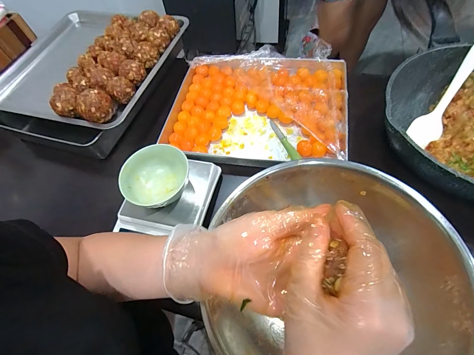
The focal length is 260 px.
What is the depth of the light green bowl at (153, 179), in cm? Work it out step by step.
Edge pixels: (118, 175), (188, 175)
Actual span ≈ 11.9 cm
Span in pixels = 188 - 118 = 70 px
Distance from the camera = focal length · actual span / span in pixels = 260 · 11.9 / 70 = 44.2 cm
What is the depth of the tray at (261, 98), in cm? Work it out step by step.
Edge pixels: (166, 118), (348, 125)
Actual span ≈ 40.0 cm
Span in pixels = √((348 - 166)² + (125 - 118)²) = 182 px
Distance from the camera = focal length · actual span / span in pixels = 260 · 40.0 / 182 = 57.1 cm
